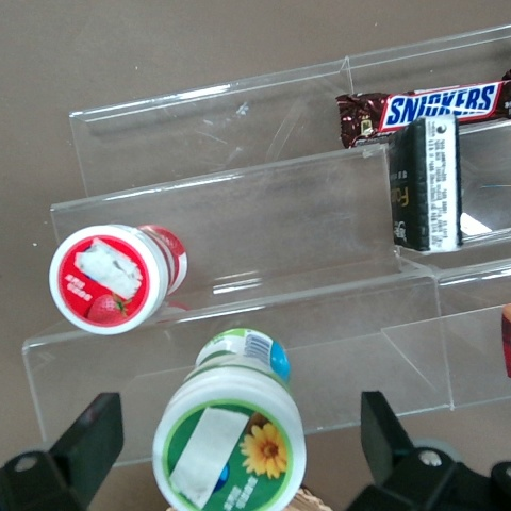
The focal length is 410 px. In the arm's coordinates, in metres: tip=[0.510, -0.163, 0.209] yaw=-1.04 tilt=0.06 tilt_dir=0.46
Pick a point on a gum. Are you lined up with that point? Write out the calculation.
Gum: pixel (231, 447)
Spot straight below the gripper: (243, 397)
Gap right in the image ≈ -0.003 m
Gap up in the image ≈ -0.012 m
Image right, in the arm's axes = (cos(yaw), sin(yaw)) = (cos(-1.04), sin(-1.04)) = (0.506, -0.862)
Image up, in the arm's axes = (-sin(yaw), cos(yaw)) = (0.862, 0.506)
Move = gap right · image right + gap up · image up = -0.003 · (0.506, -0.862) + (-0.012) · (0.862, 0.506) = (-0.012, -0.003) m
Target = tip + move = (0.510, -0.163) + (-0.012, -0.003) = (0.498, -0.166) m
Distance to move = √((-0.012)² + (-0.003)²) = 0.012 m
Lined up (within 0.02 m)? 0.012 < 0.02, so yes
